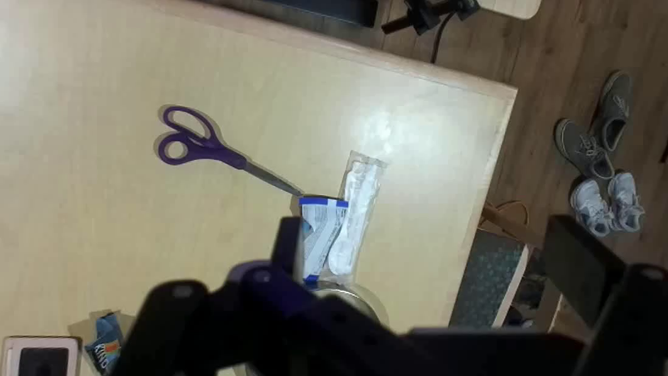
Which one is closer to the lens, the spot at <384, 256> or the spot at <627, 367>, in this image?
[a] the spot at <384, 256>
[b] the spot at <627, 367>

[b] the spot at <627, 367>

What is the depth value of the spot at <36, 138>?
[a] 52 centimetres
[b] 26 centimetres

[a] 52 centimetres

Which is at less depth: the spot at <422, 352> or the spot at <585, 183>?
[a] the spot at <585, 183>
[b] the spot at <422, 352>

[b] the spot at <422, 352>

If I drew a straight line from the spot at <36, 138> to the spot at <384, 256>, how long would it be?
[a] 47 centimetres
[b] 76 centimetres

[a] 47 centimetres

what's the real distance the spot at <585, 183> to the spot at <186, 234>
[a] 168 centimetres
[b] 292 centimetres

[a] 168 centimetres

